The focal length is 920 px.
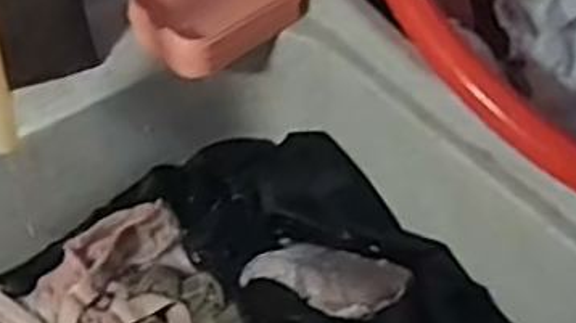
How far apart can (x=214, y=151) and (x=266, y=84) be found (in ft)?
0.234

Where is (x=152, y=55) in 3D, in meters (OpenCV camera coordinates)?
(-0.102, -0.079, 0.682)

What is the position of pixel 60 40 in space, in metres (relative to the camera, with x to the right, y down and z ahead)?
(-0.165, -0.088, 0.657)

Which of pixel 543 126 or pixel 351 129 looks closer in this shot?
pixel 543 126

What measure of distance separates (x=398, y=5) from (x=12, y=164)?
28.8cm

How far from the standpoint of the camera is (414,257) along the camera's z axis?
2.260ft

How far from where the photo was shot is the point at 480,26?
75.1cm

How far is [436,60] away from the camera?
621mm

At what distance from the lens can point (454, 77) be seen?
2.019ft

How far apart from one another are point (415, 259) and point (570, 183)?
0.137 metres

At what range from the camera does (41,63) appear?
0.662 metres

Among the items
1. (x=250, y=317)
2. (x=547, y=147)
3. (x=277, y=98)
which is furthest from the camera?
(x=277, y=98)

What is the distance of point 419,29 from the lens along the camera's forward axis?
62.6 centimetres

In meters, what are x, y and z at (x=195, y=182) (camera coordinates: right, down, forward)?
(-0.076, 0.017, 0.748)

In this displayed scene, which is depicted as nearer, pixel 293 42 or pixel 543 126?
pixel 543 126

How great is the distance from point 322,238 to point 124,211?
0.511 ft

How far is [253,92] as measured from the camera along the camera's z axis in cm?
75.0

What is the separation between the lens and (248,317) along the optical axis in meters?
0.671

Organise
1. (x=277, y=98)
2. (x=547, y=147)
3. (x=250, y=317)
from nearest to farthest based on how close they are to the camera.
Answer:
1. (x=547, y=147)
2. (x=250, y=317)
3. (x=277, y=98)

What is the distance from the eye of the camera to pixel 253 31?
70.0cm

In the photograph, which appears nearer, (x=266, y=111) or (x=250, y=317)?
(x=250, y=317)

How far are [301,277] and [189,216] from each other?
120 mm
